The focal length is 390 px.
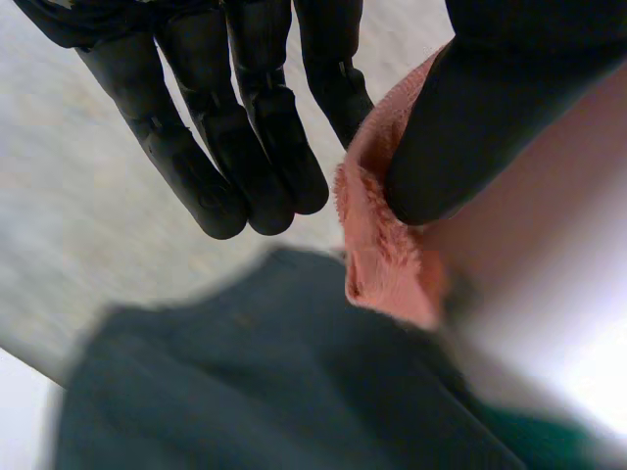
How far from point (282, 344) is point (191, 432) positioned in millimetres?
73

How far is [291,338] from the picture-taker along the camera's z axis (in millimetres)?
249

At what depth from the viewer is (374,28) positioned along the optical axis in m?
0.58

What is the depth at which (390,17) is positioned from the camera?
0.58m

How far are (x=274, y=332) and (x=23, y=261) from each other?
1.472 ft

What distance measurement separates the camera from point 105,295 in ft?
1.80

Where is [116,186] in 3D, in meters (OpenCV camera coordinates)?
(-0.272, -0.071, 0.525)

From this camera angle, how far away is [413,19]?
1.936ft

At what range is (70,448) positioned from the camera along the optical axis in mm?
223

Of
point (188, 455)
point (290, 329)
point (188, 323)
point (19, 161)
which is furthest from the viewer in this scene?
point (19, 161)

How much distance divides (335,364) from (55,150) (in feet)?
1.62

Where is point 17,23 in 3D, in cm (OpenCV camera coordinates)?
(-36.4, -26.3, 46.9)

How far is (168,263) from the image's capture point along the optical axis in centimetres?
55.9

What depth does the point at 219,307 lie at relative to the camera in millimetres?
372

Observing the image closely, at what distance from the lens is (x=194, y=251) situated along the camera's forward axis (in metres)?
0.56

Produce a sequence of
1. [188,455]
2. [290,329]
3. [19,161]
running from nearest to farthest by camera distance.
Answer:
[188,455] < [290,329] < [19,161]

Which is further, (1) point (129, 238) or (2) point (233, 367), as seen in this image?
(1) point (129, 238)

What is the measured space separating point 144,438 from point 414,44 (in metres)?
0.62

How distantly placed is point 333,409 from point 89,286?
48.3 cm

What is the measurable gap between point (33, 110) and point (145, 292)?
0.913 ft

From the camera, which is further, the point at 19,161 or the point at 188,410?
the point at 19,161

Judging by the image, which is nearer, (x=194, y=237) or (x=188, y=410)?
(x=188, y=410)

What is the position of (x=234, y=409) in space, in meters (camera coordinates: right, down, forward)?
(-0.042, 0.091, 0.202)
